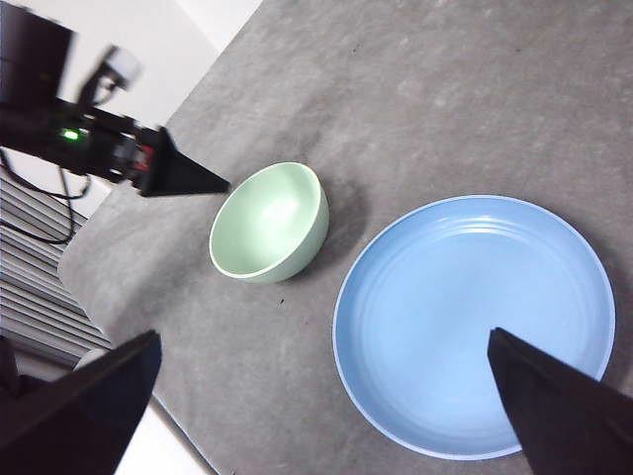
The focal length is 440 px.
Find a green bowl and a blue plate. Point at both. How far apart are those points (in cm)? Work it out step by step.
Green bowl: pixel (269, 230), depth ≈ 51.0 cm
Blue plate: pixel (467, 266), depth ≈ 35.7 cm
Offset in the image plane ≈ 18.0 cm
Depth offset = 51.0 - 35.7 = 15.3 cm
Distance = sqrt(offset in the image plane^2 + depth offset^2) = sqrt(18.0^2 + 15.3^2) = 23.6 cm
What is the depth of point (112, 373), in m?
0.10
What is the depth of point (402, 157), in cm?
46.3
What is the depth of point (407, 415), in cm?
31.9
